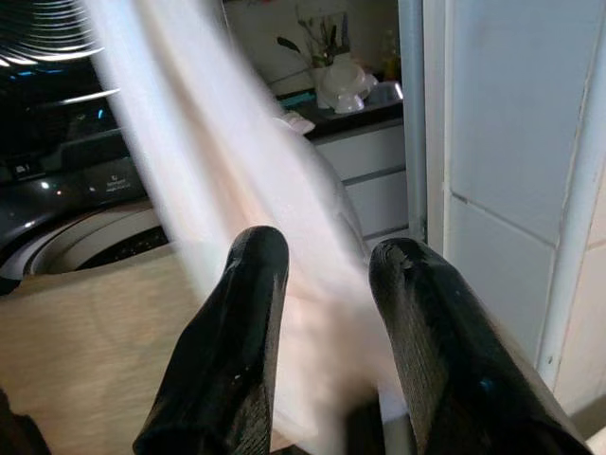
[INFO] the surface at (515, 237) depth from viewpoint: 27.2 centimeters.
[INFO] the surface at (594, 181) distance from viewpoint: 22.4 centimeters.
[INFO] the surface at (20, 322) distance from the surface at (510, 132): 46.7 centimeters.
